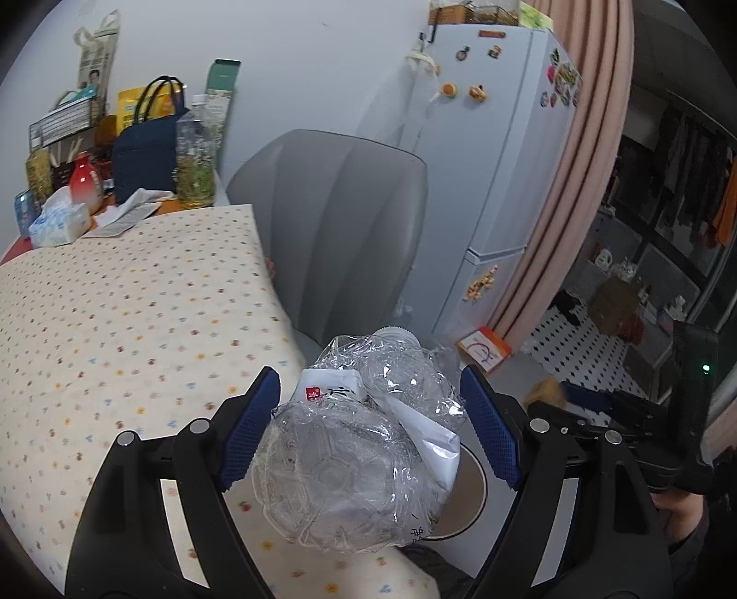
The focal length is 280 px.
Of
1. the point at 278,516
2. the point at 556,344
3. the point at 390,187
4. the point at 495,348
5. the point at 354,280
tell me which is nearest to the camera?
the point at 278,516

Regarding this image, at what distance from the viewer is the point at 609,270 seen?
1.99 metres

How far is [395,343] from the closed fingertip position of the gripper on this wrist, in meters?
0.02

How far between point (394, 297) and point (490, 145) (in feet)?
2.19

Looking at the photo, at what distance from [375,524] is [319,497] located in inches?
0.87

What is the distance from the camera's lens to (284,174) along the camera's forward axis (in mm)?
585

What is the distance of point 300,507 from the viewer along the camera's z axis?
80 mm

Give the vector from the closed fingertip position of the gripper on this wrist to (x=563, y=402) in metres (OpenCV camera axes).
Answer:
(0.177, 0.062, 0.069)

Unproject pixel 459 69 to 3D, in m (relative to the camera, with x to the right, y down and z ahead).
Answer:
(0.326, -0.802, 0.732)

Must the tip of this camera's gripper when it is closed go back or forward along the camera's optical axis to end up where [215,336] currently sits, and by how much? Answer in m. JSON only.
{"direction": "forward", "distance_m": 0.121}

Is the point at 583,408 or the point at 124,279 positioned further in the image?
the point at 124,279

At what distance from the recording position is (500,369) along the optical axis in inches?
52.14

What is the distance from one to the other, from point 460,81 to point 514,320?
1127 mm

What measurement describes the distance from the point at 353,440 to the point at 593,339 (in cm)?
251.6

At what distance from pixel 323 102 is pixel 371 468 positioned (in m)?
1.08

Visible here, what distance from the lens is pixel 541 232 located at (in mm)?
1085

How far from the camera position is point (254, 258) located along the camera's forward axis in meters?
0.38

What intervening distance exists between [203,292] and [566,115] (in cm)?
128.0

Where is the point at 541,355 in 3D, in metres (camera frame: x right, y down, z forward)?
(1.057, 0.371, 1.477)

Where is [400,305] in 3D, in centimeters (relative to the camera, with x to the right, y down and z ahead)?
(13.2, 4.1, 117.6)

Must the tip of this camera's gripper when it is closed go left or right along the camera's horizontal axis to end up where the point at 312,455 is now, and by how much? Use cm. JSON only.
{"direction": "left", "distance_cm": 2.1}

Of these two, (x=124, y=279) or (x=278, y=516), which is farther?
(x=124, y=279)

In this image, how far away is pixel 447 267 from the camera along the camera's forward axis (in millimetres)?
1049

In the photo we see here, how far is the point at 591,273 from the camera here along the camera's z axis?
2140 millimetres

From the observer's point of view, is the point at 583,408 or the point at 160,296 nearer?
the point at 583,408

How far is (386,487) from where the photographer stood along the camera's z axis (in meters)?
0.08

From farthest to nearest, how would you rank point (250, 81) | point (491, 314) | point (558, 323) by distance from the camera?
point (558, 323)
point (491, 314)
point (250, 81)
